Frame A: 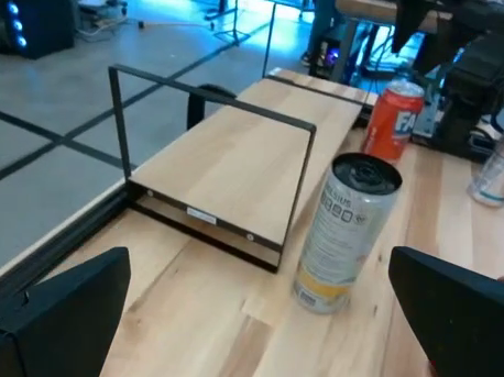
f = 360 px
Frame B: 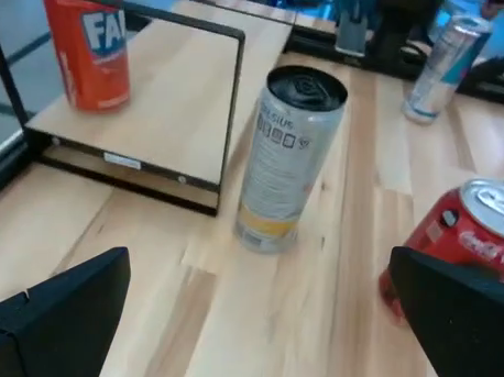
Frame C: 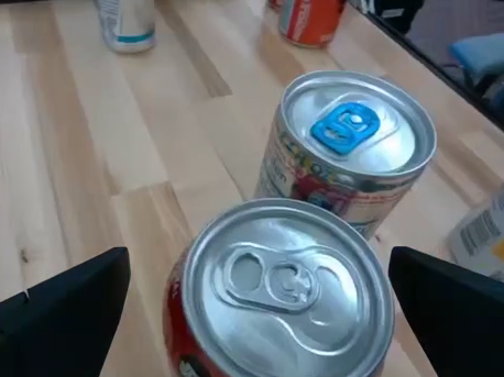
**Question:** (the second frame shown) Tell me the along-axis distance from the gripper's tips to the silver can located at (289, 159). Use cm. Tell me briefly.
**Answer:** Something like 14.3 cm.

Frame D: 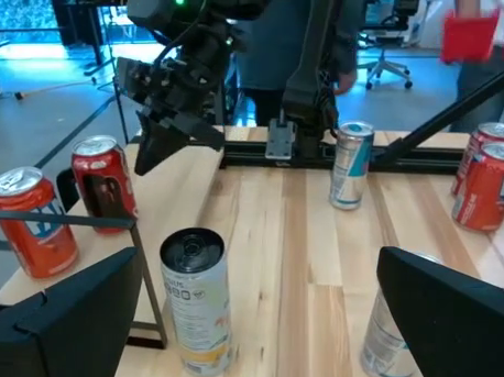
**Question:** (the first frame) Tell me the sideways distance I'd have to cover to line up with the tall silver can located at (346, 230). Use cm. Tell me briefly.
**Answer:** Maybe 8.2 cm right.

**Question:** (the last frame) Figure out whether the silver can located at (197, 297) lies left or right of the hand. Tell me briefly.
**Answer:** Left, no doubt.

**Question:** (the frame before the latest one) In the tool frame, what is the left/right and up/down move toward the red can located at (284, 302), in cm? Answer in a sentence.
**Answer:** Slide 0.5 cm right and 0.1 cm down.

